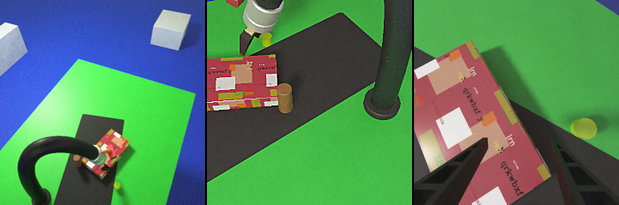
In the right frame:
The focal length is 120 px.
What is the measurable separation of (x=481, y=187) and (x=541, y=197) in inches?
3.73

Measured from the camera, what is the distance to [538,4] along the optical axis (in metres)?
0.25

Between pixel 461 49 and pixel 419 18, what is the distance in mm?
171

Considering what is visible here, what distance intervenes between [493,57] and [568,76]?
15.2 centimetres

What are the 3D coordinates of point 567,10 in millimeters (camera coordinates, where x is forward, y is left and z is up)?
(241, -111, 198)

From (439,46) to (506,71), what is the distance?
0.504ft

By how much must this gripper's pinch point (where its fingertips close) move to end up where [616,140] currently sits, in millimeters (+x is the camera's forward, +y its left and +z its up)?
(60, -165, -22)

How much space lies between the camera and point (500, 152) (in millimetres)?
165

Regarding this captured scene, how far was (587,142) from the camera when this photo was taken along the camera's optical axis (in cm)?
18.4

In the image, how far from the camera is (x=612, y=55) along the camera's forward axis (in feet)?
0.68

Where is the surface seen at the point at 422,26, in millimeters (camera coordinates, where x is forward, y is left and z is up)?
(276, 202, 166)

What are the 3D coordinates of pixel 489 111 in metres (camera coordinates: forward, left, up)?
(0.179, 0.039, -0.014)

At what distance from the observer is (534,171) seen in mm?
154

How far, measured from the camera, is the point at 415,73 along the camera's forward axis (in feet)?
0.68

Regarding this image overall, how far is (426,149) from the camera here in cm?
17.9

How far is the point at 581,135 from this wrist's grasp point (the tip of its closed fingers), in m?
0.11

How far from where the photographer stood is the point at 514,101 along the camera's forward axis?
0.21 metres

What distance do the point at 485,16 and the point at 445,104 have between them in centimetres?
20.9

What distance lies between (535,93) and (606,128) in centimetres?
13.6

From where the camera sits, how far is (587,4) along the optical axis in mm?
238
